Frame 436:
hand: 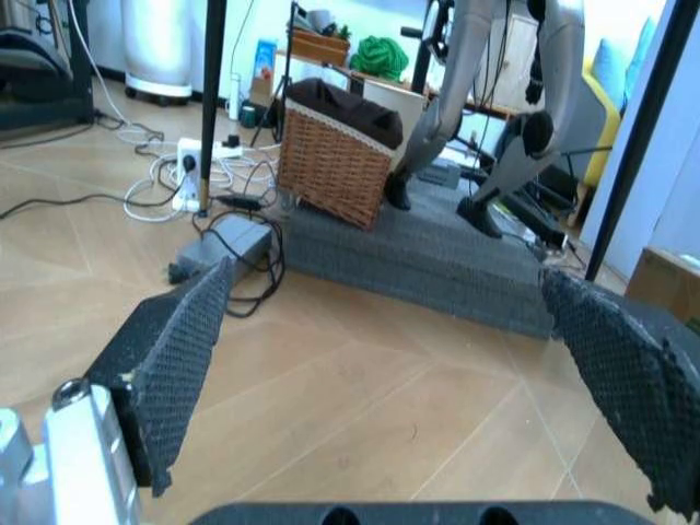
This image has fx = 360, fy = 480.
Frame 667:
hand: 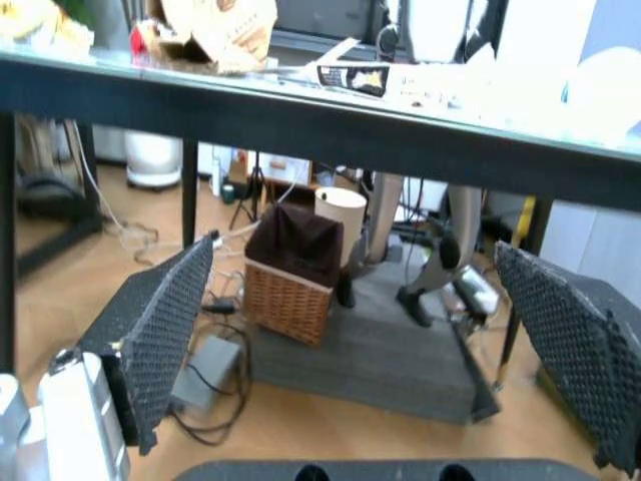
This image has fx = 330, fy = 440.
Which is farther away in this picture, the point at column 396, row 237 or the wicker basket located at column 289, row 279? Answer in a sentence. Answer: The point at column 396, row 237 is deeper.
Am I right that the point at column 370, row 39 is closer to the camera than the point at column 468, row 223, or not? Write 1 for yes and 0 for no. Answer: 0
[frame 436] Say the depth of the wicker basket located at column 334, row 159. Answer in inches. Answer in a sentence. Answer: The camera is 37.0 in from the wicker basket located at column 334, row 159.
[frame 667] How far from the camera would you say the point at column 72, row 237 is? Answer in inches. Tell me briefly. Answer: Depth: 64.6 in.
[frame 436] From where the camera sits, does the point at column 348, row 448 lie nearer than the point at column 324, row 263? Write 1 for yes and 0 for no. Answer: 1
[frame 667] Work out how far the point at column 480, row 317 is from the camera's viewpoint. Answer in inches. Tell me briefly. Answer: 54.5 in from the camera.
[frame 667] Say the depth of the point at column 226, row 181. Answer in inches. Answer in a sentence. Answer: The depth is 100.0 in.
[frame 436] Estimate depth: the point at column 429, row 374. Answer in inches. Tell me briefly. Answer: Somewhere near 30.0 in.
